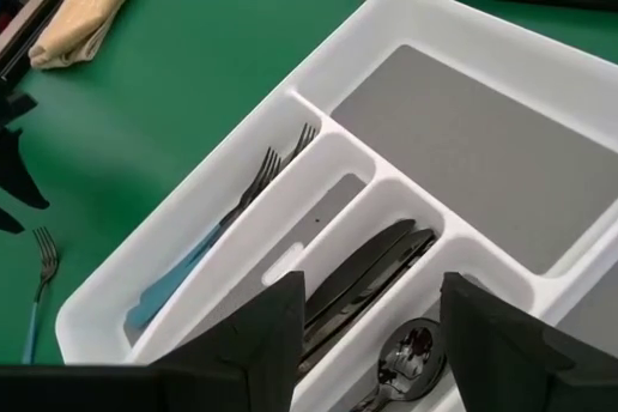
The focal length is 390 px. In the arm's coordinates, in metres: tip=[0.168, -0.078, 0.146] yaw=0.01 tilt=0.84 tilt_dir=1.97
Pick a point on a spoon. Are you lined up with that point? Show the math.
Spoon: at (412, 352)
Going straight down, the gripper lands at: (447, 336)
Error right in the image ≈ -0.017 m
Error up in the image ≈ -0.010 m
Image right, in the arm's axes = (cos(yaw), sin(yaw)) = (cos(0.01), sin(0.01)) = (1.000, 0.010)
Image up, in the arm's axes = (-sin(yaw), cos(yaw)) = (-0.010, 1.000)
Move = error right × image right + error up × image up = -0.017 × (1.000, 0.010) + (-0.010) × (-0.010, 1.000) = (-0.017, -0.010) m
Target = tip + move = (0.168, -0.078) + (-0.017, -0.010) = (0.151, -0.088) m
Distance to move = √((-0.017)² + (-0.010)²) = 0.01972 m
Lined up (within 0.02 m)? 0.01972 < 0.02, so yes
